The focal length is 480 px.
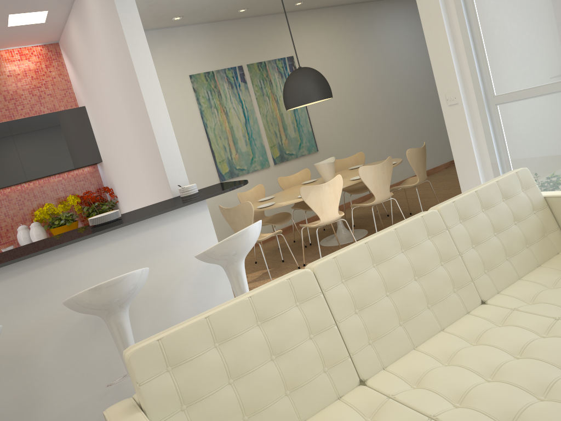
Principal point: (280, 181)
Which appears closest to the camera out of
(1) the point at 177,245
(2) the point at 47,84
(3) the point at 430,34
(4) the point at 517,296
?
(4) the point at 517,296

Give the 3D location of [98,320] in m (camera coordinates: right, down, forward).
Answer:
(-1.08, 0.83, 2.89)

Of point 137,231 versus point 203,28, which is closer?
point 137,231

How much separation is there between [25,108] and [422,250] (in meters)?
4.97

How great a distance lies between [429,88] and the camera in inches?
350

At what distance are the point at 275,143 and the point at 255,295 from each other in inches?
212

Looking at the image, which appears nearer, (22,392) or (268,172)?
(22,392)

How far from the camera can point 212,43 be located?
6.74 m

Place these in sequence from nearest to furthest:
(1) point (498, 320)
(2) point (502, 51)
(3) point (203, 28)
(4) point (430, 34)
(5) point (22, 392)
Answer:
(1) point (498, 320) < (5) point (22, 392) < (2) point (502, 51) < (4) point (430, 34) < (3) point (203, 28)

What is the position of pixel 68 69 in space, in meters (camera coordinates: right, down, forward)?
(-2.51, -1.33, 5.72)

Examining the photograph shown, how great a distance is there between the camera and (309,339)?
6.22 ft

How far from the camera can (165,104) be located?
12.5 feet

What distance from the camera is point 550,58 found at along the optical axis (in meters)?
3.98

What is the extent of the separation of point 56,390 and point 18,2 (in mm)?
3340

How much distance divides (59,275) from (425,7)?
3.93 metres

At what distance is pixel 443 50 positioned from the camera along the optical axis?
4631 mm

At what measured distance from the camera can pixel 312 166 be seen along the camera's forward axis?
7.49 m

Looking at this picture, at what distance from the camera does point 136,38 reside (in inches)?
146

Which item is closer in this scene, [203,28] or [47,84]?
[47,84]

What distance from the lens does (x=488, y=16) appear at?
4.32m

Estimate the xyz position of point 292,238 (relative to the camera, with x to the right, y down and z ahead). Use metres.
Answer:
(0.17, 0.79, 6.82)

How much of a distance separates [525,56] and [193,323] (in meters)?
3.77

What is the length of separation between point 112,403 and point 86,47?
3305mm
